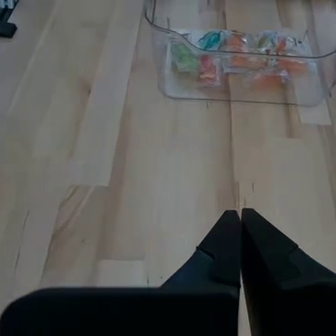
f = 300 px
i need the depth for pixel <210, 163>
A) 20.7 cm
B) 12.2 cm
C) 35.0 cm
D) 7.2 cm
C
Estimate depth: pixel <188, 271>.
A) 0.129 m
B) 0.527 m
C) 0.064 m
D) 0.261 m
C
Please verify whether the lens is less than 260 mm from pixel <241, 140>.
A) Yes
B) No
B
